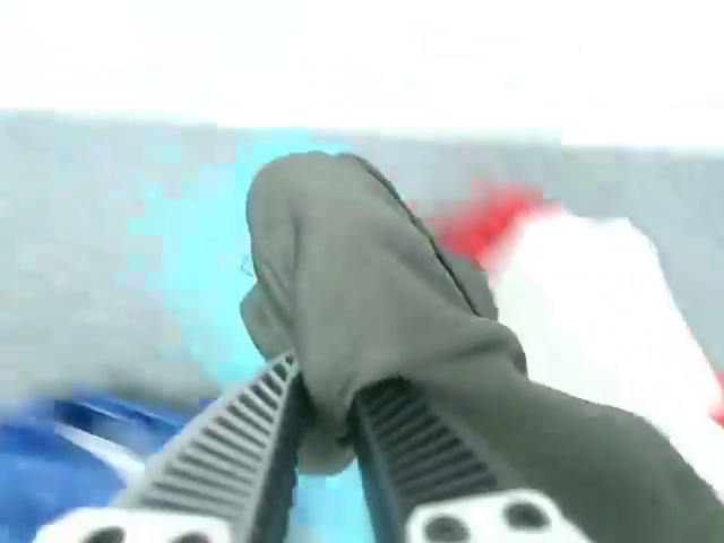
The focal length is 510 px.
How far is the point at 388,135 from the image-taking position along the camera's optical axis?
374mm

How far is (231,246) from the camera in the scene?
14.63 inches

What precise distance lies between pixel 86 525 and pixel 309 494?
0.831 feet

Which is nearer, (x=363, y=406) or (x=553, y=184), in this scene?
(x=363, y=406)

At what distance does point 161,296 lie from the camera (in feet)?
1.210

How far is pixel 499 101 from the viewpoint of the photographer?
1.217ft

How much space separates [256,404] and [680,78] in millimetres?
402

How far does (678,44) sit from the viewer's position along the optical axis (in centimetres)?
37.2

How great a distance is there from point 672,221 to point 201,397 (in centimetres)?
34.0

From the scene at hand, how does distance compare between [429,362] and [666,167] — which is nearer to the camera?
[429,362]

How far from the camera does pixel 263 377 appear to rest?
0.371ft

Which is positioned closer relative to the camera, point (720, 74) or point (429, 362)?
point (429, 362)

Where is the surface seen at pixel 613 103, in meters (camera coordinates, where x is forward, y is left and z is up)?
(0.365, -0.185, 0.117)

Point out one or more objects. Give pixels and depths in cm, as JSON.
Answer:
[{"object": "blue shirt", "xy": [68, 454], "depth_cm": 32.0}]

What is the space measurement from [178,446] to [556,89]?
365 mm

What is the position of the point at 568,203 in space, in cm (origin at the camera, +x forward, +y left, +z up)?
(35.3, -14.8, 4.5)

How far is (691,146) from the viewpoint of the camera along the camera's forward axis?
0.358 m

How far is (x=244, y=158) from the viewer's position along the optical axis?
38.3cm
